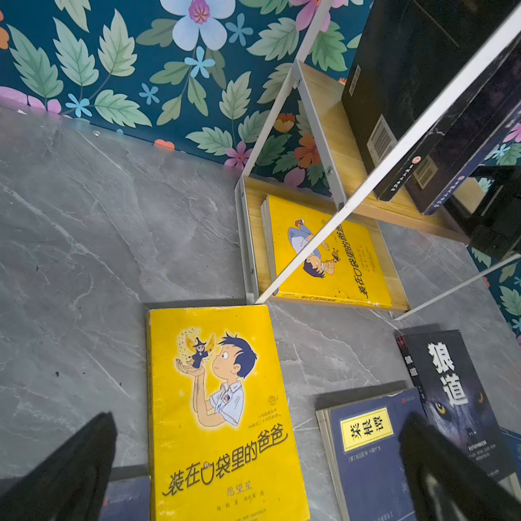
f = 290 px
Quick one: is the gripper right or left of the navy book at (361, 426) in the frame? Left.
Given the fingertips' 40 centimetres straight-line range, does the yellow book at (222, 447) lie out of range? Answer yes or no. No.
